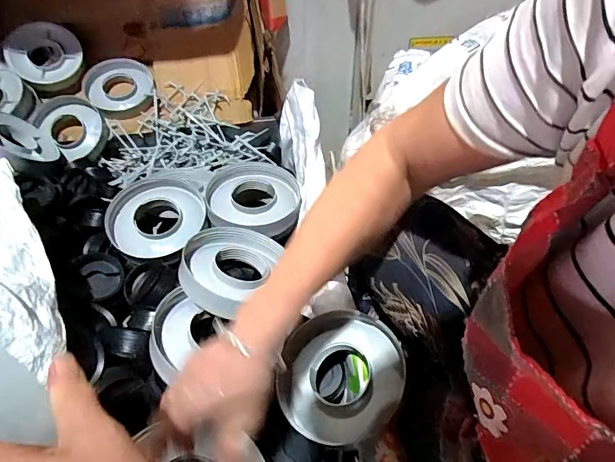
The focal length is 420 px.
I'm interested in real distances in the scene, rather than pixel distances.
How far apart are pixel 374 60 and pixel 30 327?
83.4 centimetres

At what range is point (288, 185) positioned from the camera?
74.8 cm

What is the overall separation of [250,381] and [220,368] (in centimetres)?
2.8

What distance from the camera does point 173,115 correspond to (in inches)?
39.77

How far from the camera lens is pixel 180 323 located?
56.9cm

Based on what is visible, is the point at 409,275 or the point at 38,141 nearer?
the point at 409,275

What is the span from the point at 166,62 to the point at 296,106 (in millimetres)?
437

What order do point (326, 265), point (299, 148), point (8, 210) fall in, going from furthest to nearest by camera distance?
point (299, 148), point (8, 210), point (326, 265)

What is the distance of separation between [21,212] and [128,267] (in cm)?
16.9

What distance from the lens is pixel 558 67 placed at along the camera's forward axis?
218 mm

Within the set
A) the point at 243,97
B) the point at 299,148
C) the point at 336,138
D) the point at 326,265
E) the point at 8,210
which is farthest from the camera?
the point at 336,138

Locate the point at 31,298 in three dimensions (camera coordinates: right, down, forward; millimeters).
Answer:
(-307, 75, 467)

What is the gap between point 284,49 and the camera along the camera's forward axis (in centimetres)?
98.3

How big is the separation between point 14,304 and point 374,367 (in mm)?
398

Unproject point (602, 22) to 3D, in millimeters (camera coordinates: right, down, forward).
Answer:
(137, -96, 194)

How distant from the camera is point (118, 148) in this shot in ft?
3.209

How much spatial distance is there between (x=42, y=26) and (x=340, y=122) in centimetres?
77.7

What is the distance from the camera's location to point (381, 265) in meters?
0.449

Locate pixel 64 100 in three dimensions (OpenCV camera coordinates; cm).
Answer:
(-57.6, -30.9, 99.5)

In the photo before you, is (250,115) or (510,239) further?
(250,115)

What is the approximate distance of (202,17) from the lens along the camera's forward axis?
1158 millimetres

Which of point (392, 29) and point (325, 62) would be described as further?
point (325, 62)

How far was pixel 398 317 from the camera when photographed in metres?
0.467
